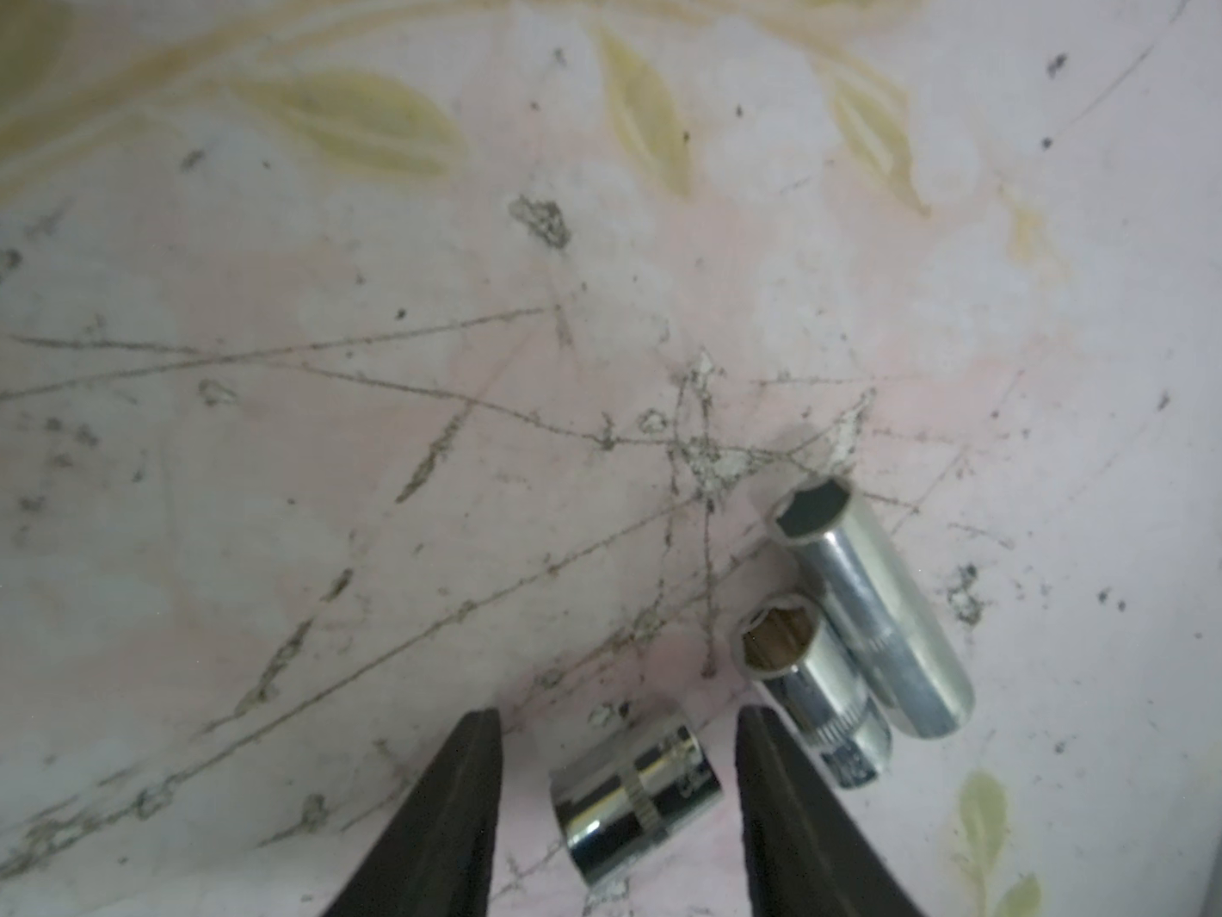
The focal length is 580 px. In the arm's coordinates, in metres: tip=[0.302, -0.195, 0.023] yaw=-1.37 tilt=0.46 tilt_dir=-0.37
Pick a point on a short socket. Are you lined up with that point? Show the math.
Short socket: at (793, 656)
Spot straight below the gripper: (617, 742)
Gap right in the picture ≈ 0.028 m
Gap up in the picture ≈ 0.014 m
Picture right, in the arm's axes = (cos(yaw), sin(yaw)) = (cos(-1.37), sin(-1.37)) = (0.199, -0.980)
Picture up, in the arm's axes = (-sin(yaw), cos(yaw)) = (0.980, 0.199)
Move = gap right * picture right + gap up * picture up = 0.028 * (0.199, -0.980) + 0.014 * (0.980, 0.199) = (0.019, -0.025) m
Goal = tip + move = (0.302, -0.195) + (0.019, -0.025) = (0.321, -0.220) m
Distance to move = sqrt(0.019^2 + (-0.025)^2) = 0.031 m
Lined up (within 0.02 m)? 0.031 >= 0.02, so no
